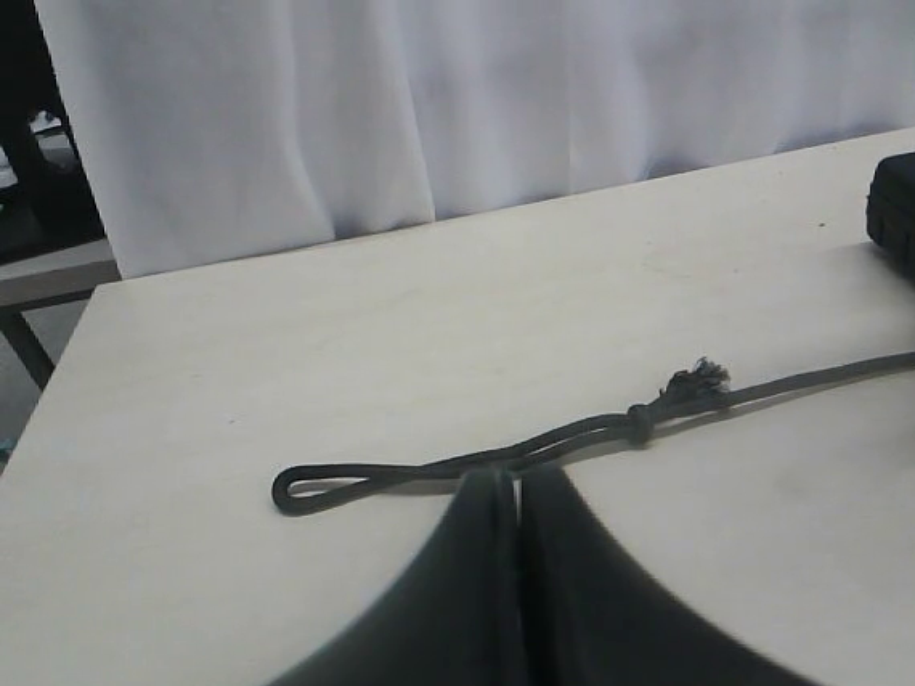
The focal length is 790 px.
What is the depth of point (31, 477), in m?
0.45
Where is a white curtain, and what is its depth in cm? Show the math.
Position in the image: (483, 98)
Opposite edges: (76, 138), (843, 138)
Size in the image = 843 - 76 = 767 px
True size ~ 65.1 cm
Depth = focal length * true size / size in the image = 790 * 65.1 / 767 = 67.1 cm
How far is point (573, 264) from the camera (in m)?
0.59
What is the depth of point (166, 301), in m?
0.62
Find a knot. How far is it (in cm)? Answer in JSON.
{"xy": [639, 423], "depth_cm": 41.2}
